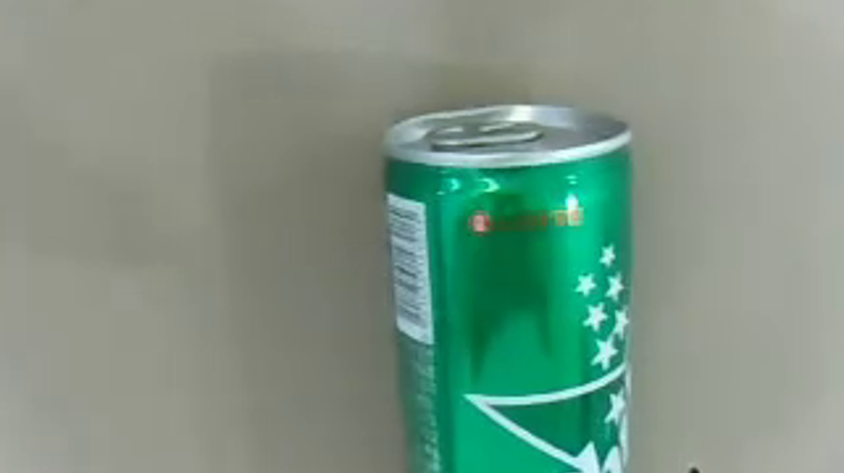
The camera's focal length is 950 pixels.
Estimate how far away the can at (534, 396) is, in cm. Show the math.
True span ≈ 4.8 cm
Opposite edges: (403, 402), (628, 393)
Span in the image = √((628 - 403)² + (402 - 393)²) = 225 px
Distance = focal length · true span / span in the image = 950 · 4.8 / 225 = 20.3 cm
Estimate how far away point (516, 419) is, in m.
0.186
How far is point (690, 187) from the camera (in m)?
0.222
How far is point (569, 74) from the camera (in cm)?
21.2
